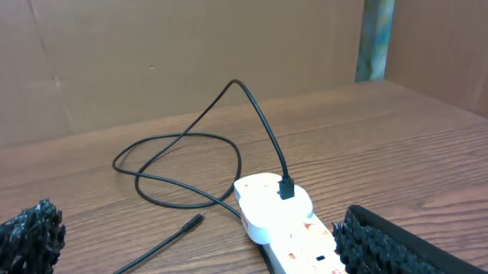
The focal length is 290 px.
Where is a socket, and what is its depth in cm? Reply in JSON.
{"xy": [300, 254], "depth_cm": 25.6}
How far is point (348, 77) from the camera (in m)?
0.671
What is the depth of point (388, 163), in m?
0.394
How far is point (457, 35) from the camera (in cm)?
50.0
